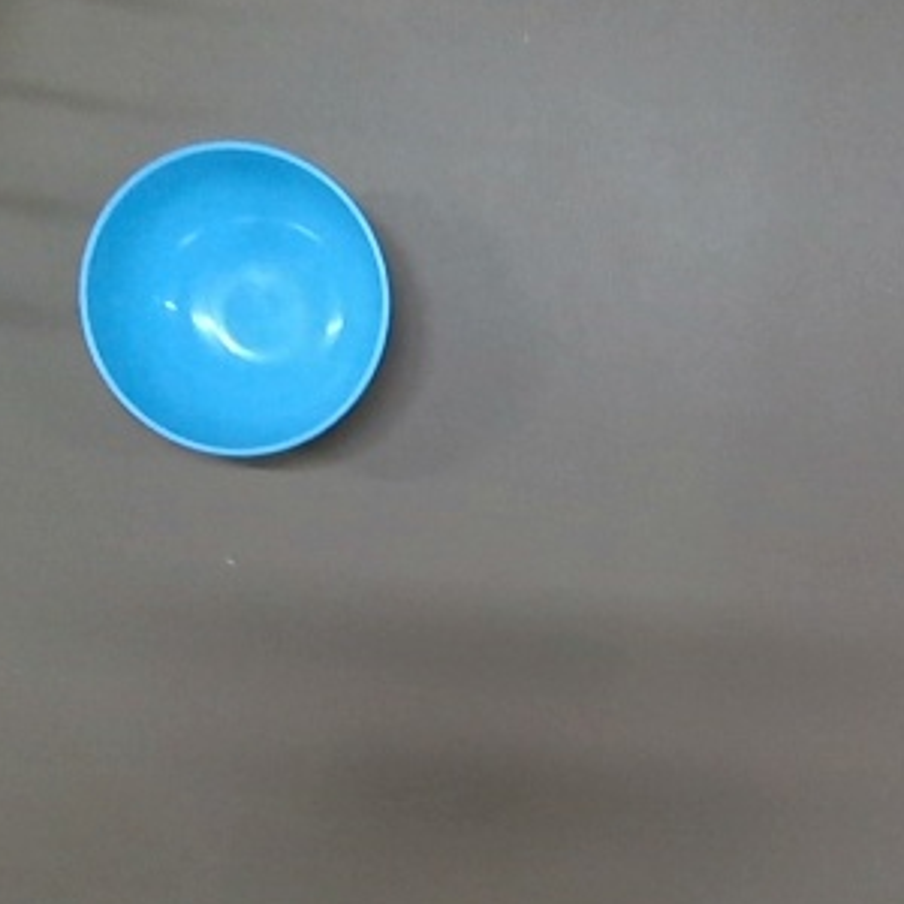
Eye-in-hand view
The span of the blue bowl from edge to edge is 13 centimeters.
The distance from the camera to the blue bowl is 54 centimeters.
